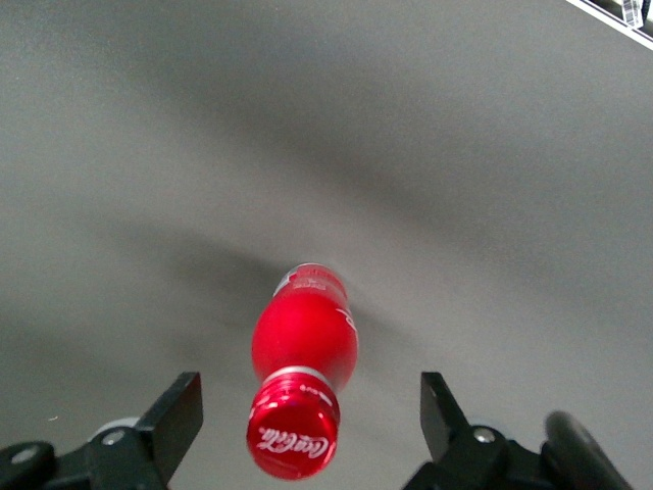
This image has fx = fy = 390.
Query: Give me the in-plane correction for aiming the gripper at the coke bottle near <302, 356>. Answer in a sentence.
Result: 0.1 centimeters left and 1.2 centimeters up should do it.
